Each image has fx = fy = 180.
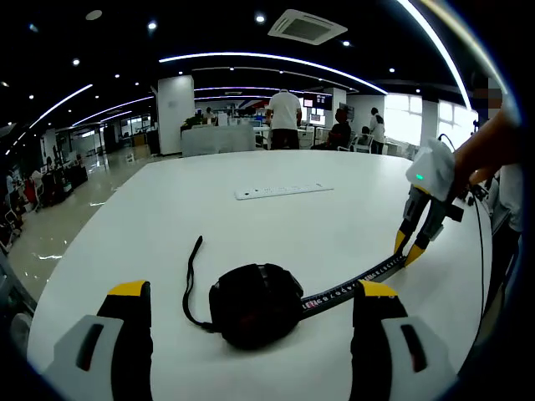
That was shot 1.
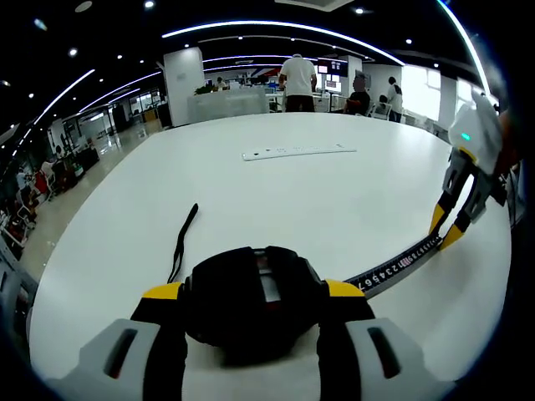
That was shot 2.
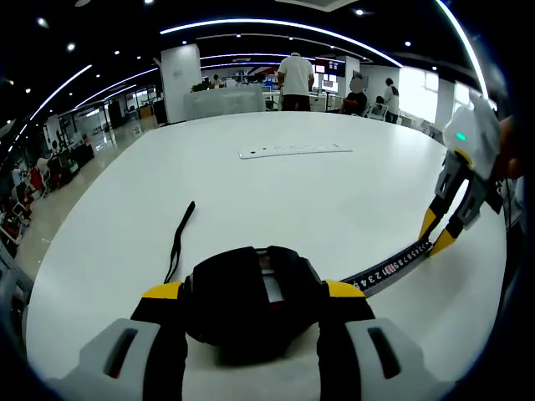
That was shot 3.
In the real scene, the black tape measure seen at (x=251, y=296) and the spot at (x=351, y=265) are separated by 5 inches, point to point.
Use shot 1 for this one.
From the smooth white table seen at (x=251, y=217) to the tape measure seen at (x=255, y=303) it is 10 inches.
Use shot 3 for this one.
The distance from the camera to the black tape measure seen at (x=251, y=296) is 3 inches.
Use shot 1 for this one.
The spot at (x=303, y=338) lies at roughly 6 inches from the camera.
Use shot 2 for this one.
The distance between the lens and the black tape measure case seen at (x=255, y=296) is 3 inches.
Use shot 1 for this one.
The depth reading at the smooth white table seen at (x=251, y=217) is 14 inches.
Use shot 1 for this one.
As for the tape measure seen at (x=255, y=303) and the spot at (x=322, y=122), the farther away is the spot at (x=322, y=122).
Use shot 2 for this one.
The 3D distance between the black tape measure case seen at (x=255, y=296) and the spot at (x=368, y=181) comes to 13 inches.
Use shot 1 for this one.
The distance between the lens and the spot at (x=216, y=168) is 28 inches.
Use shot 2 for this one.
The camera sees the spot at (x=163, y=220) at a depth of 9 inches.
